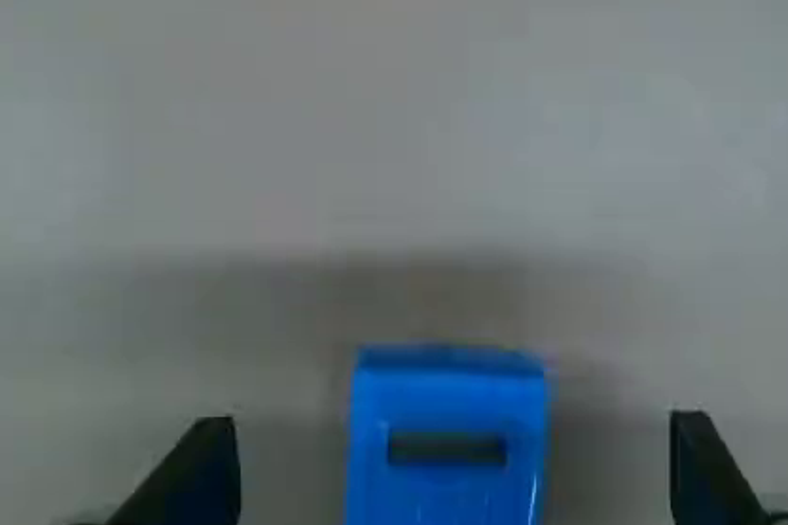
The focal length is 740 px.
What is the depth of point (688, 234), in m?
0.220
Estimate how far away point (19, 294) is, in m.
0.226
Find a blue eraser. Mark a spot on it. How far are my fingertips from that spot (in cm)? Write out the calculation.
Where the fingertips would meet: pixel (460, 419), depth: about 15.6 cm
Blue eraser: pixel (449, 423), depth: about 18.1 cm
Forward = object depth - fingertip depth = 18.1 - 15.6 = 2.5 cm
Right of the fingertips: about -0.4 cm
Down from the fingertips: about 1.0 cm
Distance = sqrt(forward^2 + right^2 + down^2) = sqrt(2.5^2 + (-0.4)^2 + 1.0^2) = 2.7 cm
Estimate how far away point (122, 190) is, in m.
0.227
